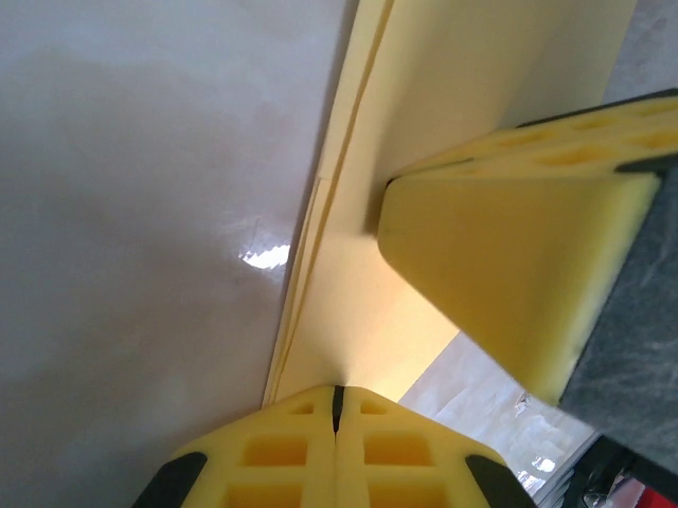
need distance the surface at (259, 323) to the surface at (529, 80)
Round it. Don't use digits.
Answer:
eight centimetres
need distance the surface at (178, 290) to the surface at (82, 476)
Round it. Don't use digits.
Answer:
three centimetres
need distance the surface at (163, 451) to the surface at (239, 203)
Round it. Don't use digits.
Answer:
five centimetres
